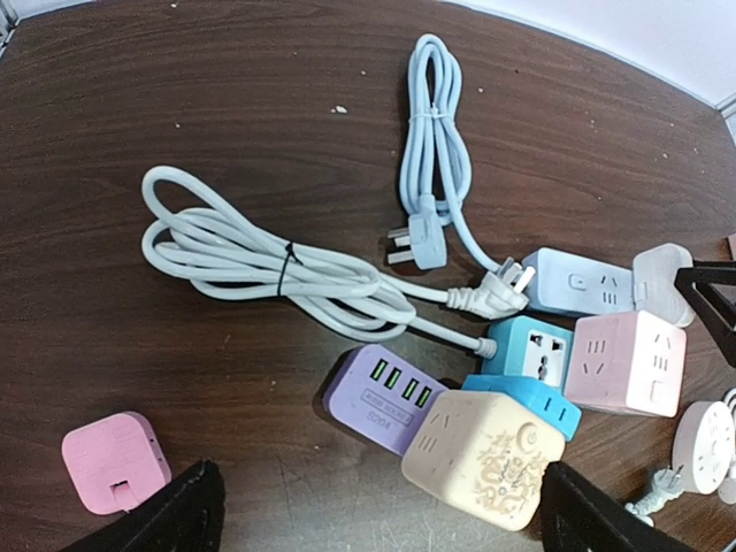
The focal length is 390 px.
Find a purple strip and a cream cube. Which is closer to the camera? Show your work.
Purple strip: at (380, 397), depth ~ 21.2 cm
Cream cube: at (483, 461), depth ~ 15.4 cm
Depths: 15.4 < 21.2
Closer: cream cube
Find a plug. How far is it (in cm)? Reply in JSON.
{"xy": [661, 270], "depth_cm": 24.2}
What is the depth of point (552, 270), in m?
0.263
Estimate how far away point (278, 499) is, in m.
0.213
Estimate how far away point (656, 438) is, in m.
0.290
